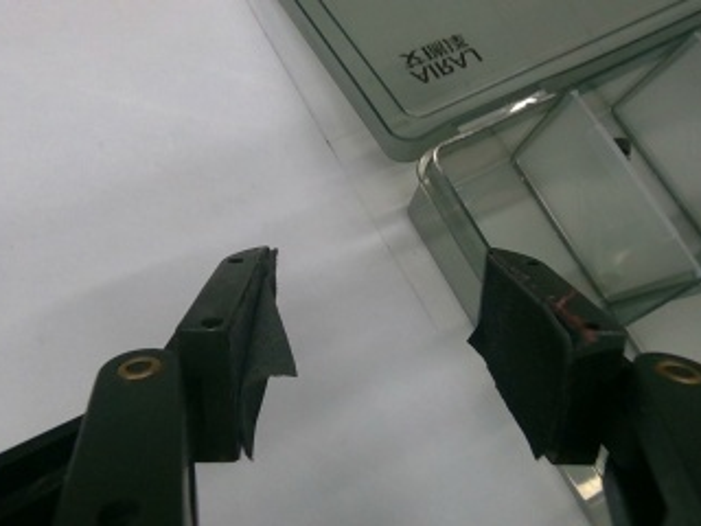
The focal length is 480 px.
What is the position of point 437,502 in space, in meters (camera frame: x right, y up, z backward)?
(0.026, -0.073, -0.146)

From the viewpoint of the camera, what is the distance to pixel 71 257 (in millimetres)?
152

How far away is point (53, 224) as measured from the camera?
0.507 ft

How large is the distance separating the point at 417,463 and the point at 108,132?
0.154 metres

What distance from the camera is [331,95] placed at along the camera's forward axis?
0.179 m

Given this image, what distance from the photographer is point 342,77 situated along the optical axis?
154mm

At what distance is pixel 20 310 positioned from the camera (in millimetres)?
146

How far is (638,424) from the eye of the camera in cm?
6.6

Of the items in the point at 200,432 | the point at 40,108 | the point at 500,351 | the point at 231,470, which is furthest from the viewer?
the point at 40,108

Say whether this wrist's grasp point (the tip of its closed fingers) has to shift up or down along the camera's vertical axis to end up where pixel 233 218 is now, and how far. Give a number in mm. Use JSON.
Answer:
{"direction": "up", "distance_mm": 23}

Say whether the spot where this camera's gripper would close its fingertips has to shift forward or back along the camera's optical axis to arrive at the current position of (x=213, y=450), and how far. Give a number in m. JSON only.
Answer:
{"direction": "back", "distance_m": 0.041}

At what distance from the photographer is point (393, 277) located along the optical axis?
163 mm

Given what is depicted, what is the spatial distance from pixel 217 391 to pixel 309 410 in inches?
3.19

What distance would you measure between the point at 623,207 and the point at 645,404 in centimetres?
9.3

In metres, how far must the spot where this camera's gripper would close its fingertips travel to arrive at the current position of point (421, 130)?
0.058

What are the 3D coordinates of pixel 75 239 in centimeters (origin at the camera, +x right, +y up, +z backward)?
(-9.2, 0.8, -15.4)

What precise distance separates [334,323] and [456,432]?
52 mm

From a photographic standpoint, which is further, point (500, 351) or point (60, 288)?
point (60, 288)

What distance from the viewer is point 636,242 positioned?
0.469 ft

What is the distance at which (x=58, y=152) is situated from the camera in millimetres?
161

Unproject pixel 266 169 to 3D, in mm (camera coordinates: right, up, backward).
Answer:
(-30, 33, -168)

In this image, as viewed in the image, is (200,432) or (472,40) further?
(472,40)

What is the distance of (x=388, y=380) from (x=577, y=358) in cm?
8.8

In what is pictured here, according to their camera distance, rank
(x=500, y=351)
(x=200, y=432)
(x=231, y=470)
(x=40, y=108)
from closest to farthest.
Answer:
(x=200, y=432) → (x=500, y=351) → (x=231, y=470) → (x=40, y=108)

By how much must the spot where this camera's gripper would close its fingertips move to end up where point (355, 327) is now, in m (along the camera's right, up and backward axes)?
(-0.003, -0.014, -0.043)

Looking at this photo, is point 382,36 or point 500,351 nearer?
point 500,351

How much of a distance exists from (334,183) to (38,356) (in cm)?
11.1
